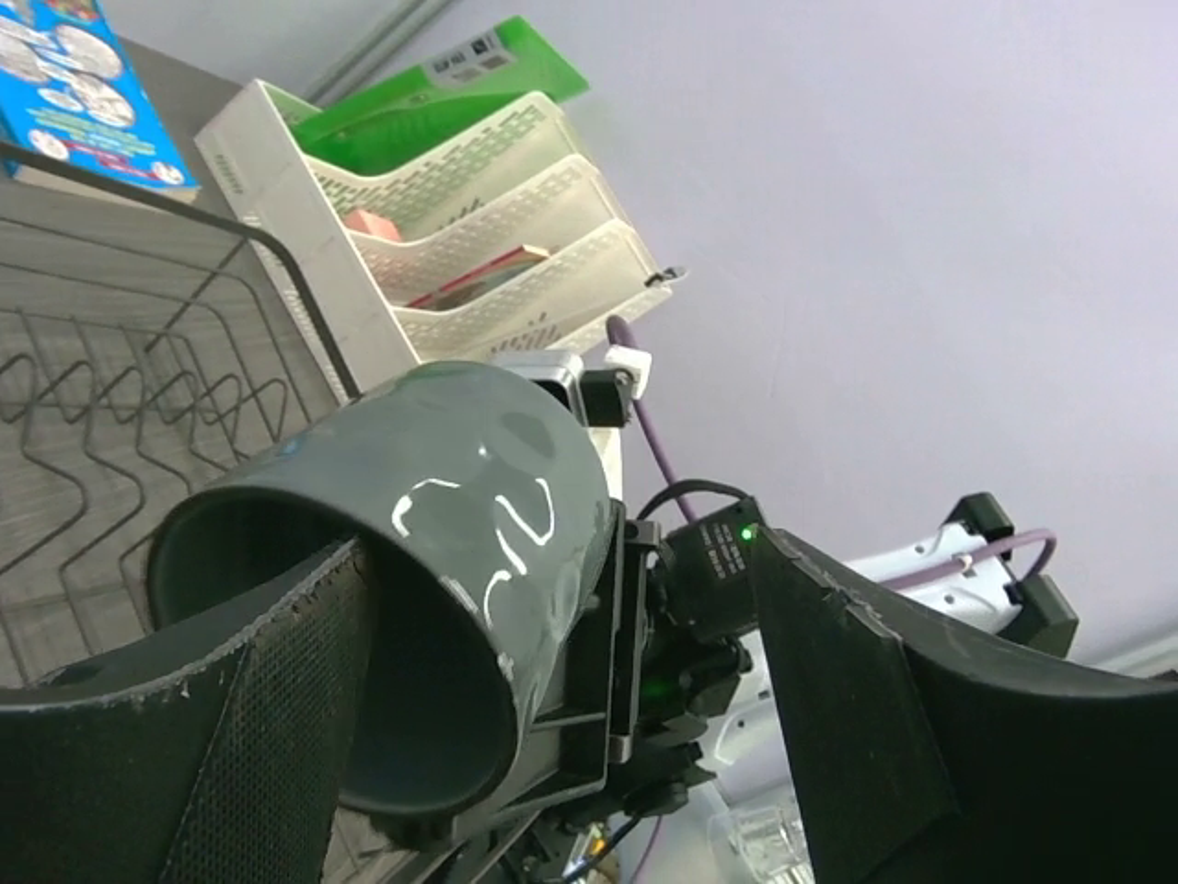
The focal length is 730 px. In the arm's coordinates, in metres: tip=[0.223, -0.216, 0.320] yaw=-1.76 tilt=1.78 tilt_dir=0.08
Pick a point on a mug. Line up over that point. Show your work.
Mug: at (461, 535)
Where the gripper would land: (524, 565)
Error right in the picture ≈ -0.016 m
Error up in the picture ≈ -0.004 m
Picture right, in the arm's axes = (cos(yaw), sin(yaw)) = (cos(-1.76), sin(-1.76)) = (-0.188, -0.982)
Picture up, in the arm's axes = (-sin(yaw), cos(yaw)) = (0.982, -0.188)
Move = error right × picture right + error up × picture up = -0.016 × (-0.188, -0.982) + (-0.004) × (0.982, -0.188) = (-0.001, 0.016) m
New position = tip + move = (0.223, -0.216) + (-0.001, 0.016) = (0.222, -0.200) m
Length of the move = √((-0.001)² + 0.016²) = 0.016 m
Already lined up (within 0.02 m)? 0.016 < 0.02, so yes
